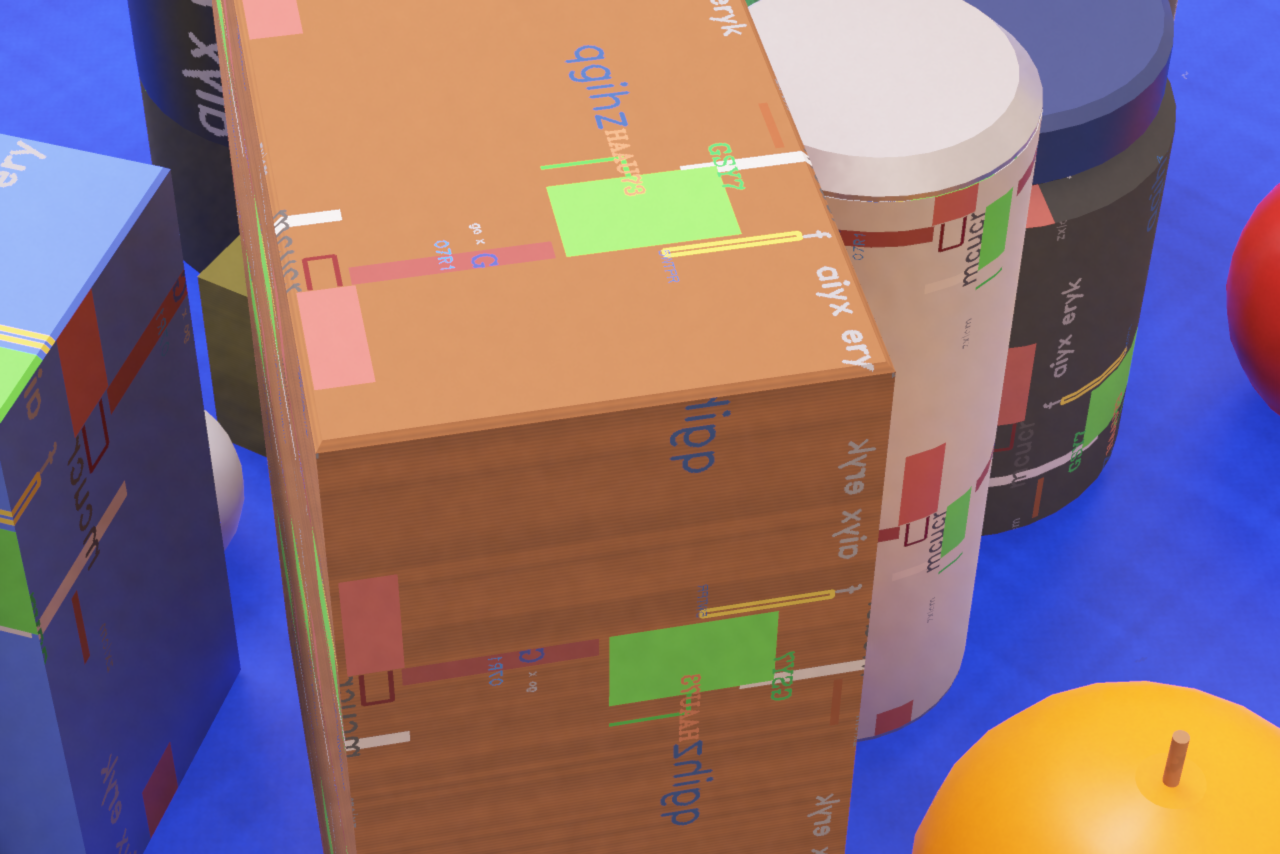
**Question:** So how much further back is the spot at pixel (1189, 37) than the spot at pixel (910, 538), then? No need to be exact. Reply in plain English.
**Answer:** The spot at pixel (1189, 37) is farther from the camera than the spot at pixel (910, 538) by 0.19 meters.

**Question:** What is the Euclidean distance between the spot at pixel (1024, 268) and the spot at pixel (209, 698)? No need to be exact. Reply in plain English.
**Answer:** Between the spot at pixel (1024, 268) and the spot at pixel (209, 698), the distance is 0.16 meters.

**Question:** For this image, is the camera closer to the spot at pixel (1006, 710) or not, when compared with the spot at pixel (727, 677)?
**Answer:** No.

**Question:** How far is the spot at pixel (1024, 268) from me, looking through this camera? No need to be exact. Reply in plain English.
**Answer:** From the viewpoint of this photo, the spot at pixel (1024, 268) is 0.47 meters away.

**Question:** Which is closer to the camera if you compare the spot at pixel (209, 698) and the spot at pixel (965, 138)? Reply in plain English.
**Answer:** Of the spot at pixel (965, 138) and the spot at pixel (209, 698), the one nearer the lens is the spot at pixel (965, 138).

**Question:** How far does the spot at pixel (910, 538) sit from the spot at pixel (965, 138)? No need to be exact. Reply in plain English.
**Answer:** As the crow flies, the spot at pixel (965, 138) to the spot at pixel (910, 538) is 0.08 meters.

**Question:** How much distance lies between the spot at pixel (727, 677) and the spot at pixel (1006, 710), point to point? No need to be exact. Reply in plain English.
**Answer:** A string stretched from the spot at pixel (727, 677) to the spot at pixel (1006, 710) would measure 0.21 meters.

